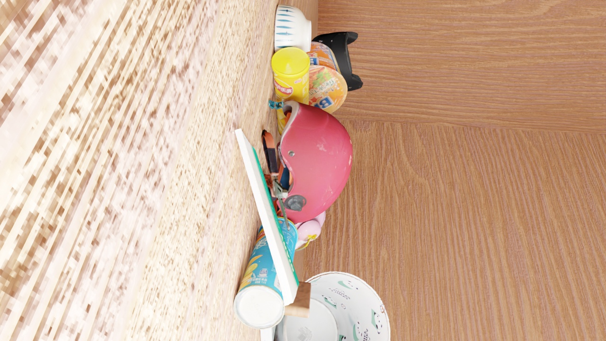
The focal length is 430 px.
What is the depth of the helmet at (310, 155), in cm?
81.6
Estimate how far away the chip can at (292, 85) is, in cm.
87.9
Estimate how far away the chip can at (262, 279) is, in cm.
67.2
